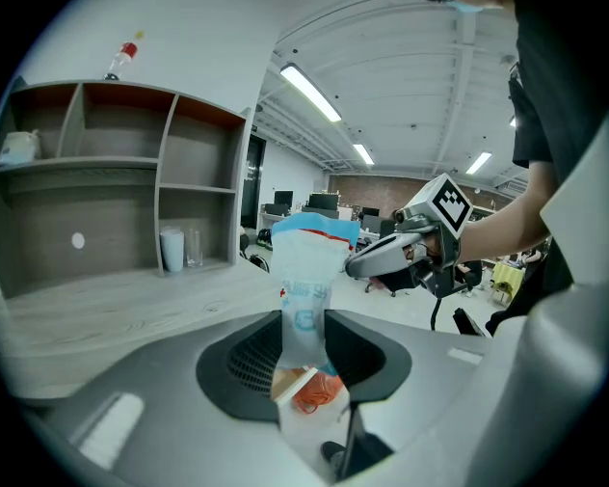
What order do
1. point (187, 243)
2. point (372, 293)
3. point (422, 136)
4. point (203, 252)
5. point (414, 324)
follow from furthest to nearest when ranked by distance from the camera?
point (422, 136), point (372, 293), point (414, 324), point (203, 252), point (187, 243)

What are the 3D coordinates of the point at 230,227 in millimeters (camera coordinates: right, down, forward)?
(-281, -62, 515)

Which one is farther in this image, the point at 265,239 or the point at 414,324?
the point at 265,239

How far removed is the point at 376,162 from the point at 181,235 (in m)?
5.124

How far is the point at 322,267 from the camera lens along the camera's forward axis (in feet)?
0.401

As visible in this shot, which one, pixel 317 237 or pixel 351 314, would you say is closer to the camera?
pixel 351 314

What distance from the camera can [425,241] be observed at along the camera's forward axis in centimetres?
15.6

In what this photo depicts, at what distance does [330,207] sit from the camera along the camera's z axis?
2539 millimetres

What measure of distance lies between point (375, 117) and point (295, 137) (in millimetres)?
2097

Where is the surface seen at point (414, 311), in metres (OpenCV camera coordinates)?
(1.331, 0.833, 1.416)

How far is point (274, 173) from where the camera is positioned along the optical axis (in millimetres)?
3684

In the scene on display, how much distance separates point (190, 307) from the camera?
267mm

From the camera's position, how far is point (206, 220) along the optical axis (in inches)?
20.26

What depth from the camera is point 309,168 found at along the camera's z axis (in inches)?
178.20

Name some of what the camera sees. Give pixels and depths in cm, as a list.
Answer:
- packet (308, 278): 11.7 cm

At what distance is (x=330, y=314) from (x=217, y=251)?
0.624m

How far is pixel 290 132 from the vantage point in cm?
311.4

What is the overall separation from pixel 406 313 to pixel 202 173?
2.120 meters
